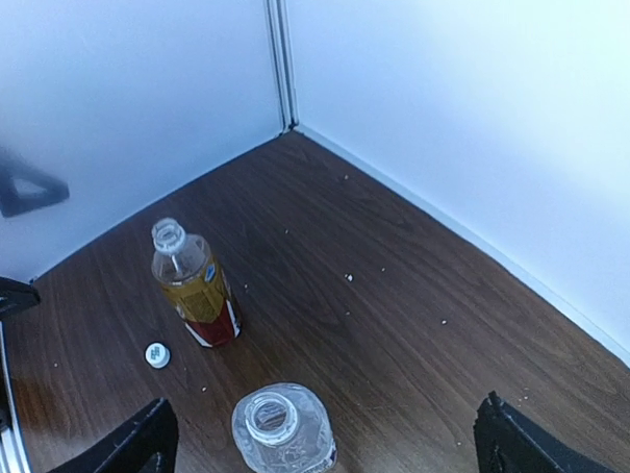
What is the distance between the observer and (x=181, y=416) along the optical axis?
0.356 meters

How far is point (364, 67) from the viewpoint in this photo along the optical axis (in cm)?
52.3

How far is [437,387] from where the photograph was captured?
362 millimetres

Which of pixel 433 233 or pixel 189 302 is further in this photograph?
pixel 433 233

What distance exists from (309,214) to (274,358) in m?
0.243

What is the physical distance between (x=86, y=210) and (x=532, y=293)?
0.758 meters

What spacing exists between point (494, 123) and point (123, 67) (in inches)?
22.34

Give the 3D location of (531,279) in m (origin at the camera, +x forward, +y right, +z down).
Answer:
(0.448, 0.317, 0.063)

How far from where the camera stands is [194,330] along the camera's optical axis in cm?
38.1

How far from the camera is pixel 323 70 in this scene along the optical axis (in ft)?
1.987

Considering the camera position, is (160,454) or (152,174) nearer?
(160,454)

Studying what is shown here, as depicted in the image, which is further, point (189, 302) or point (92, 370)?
point (92, 370)

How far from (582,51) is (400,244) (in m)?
0.355

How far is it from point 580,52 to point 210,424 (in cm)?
56.8

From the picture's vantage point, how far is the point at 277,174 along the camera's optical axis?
2.081ft

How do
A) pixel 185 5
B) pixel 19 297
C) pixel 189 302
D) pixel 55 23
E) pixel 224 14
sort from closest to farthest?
pixel 19 297, pixel 189 302, pixel 55 23, pixel 185 5, pixel 224 14

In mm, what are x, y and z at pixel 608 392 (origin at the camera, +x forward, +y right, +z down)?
(315, 379, 202)

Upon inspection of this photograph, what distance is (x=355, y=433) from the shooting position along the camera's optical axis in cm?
33.6

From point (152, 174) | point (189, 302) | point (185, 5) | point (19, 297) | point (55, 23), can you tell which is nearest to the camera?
point (19, 297)

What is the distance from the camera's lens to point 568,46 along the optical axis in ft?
0.870

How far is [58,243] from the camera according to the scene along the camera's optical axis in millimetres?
551

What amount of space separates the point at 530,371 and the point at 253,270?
1.294 ft

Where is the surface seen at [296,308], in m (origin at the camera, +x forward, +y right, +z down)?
(0.447, -0.024, 0.093)
